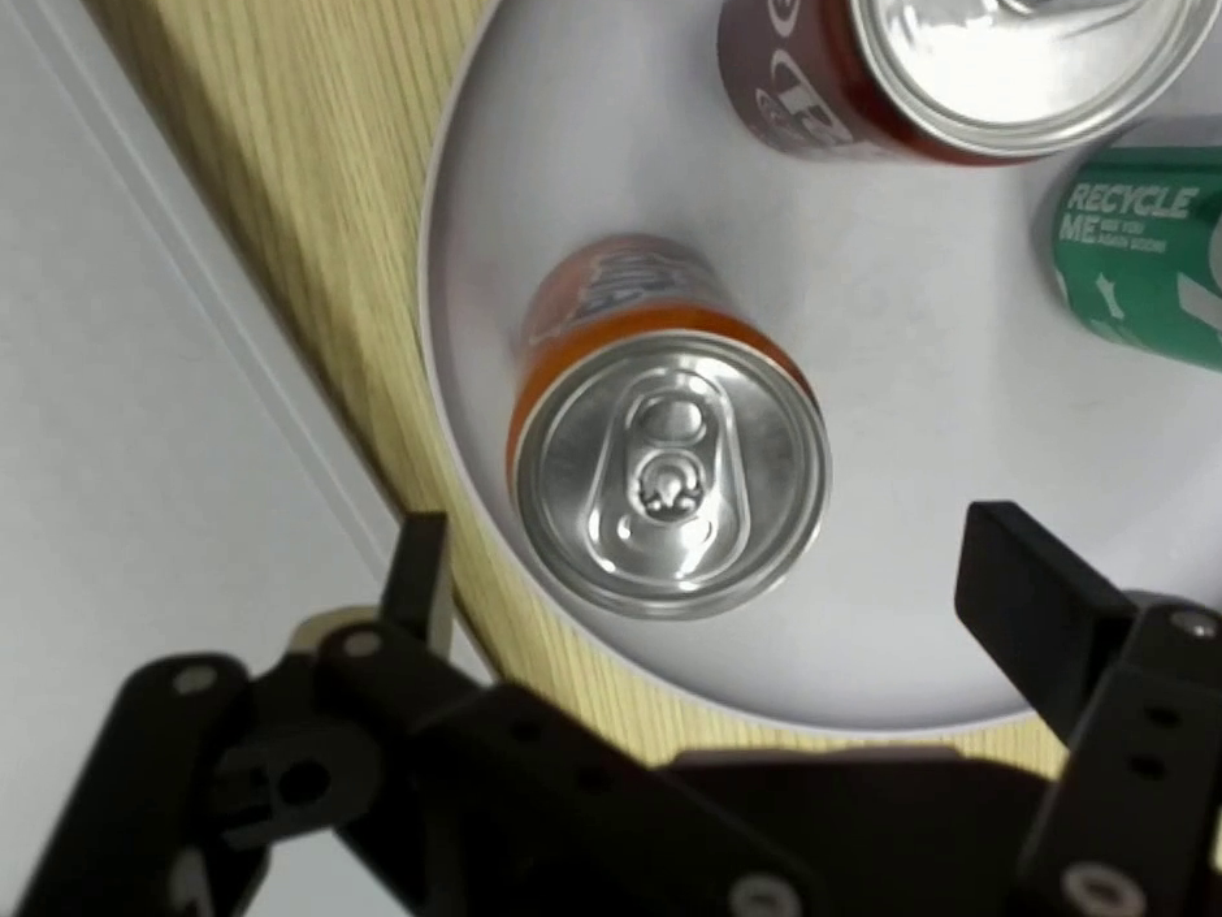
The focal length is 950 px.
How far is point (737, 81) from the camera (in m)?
0.22
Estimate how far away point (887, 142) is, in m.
0.16
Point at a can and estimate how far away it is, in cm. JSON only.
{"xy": [666, 433], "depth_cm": 15.8}
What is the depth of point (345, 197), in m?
0.25
